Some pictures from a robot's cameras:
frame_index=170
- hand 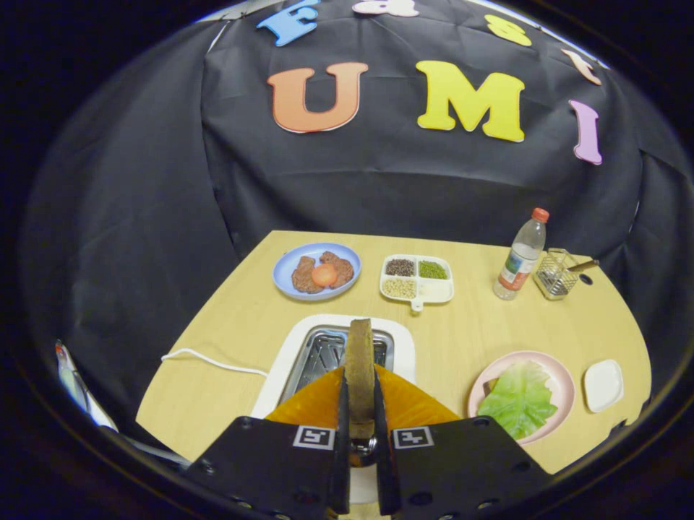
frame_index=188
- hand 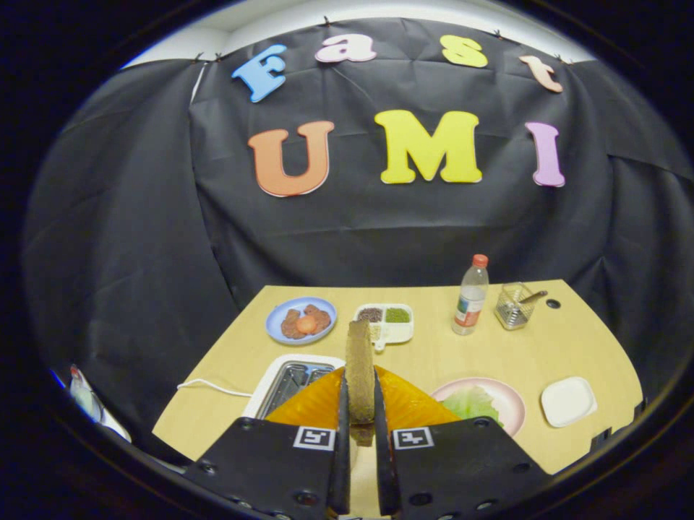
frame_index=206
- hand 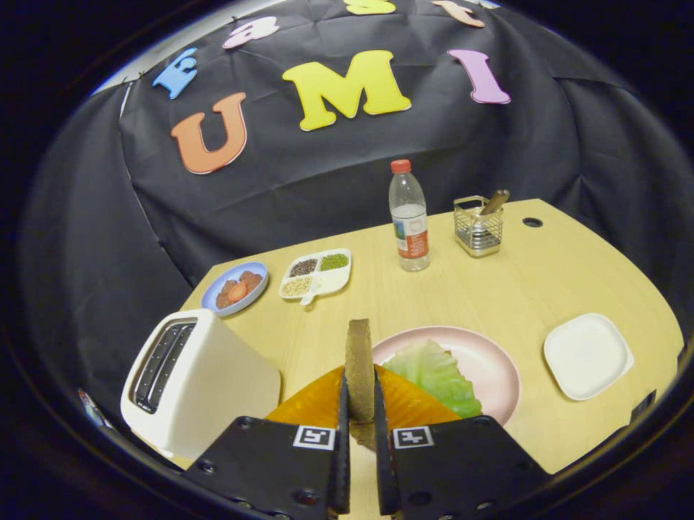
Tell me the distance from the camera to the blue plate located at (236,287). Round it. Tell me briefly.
Maybe 0.51 m.
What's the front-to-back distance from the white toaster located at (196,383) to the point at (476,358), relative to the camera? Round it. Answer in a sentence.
That's about 0.08 m.
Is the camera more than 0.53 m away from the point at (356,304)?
Nope.
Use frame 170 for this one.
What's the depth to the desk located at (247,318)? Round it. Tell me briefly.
Close to 0.41 m.
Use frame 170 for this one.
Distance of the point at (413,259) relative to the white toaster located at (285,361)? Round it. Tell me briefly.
approx 0.46 m
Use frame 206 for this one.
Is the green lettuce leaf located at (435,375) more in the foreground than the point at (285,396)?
Yep.
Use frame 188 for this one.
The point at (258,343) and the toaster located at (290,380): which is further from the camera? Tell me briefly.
The point at (258,343), by depth.
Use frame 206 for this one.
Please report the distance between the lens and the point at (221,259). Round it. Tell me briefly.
Roughly 0.84 m from the viewpoint.
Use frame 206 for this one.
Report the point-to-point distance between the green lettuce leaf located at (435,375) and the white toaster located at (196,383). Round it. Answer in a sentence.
It's about 0.24 m.
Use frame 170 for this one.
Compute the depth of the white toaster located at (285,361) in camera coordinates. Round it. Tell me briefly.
About 0.17 m from the camera.
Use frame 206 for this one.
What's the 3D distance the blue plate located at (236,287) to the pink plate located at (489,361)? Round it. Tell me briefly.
About 0.53 m, straight-line.
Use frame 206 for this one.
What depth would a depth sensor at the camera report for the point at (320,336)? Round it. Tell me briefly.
About 0.35 m from the camera.
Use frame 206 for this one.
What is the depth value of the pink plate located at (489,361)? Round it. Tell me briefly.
Close to 0.21 m.
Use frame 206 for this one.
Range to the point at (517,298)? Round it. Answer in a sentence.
I'd say 0.30 m.
